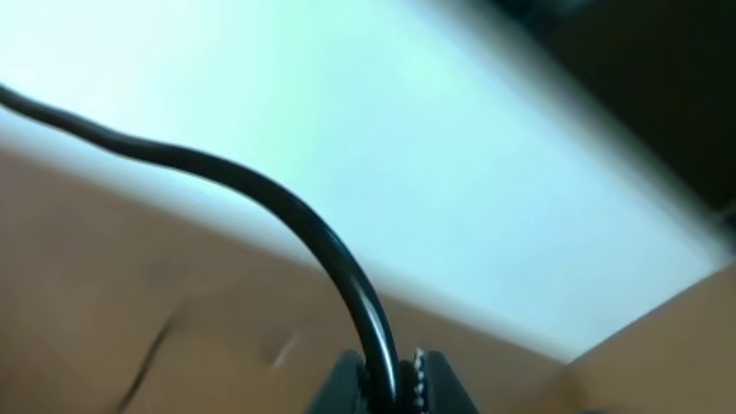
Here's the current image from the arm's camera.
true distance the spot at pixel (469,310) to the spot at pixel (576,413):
331 millimeters
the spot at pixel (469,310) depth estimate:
932 millimeters
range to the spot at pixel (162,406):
517 millimeters
